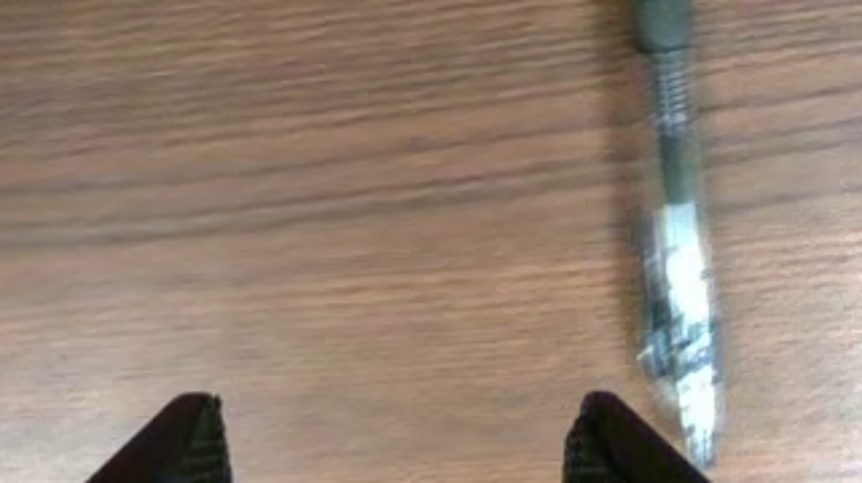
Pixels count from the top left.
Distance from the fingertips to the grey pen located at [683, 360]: 96 mm.
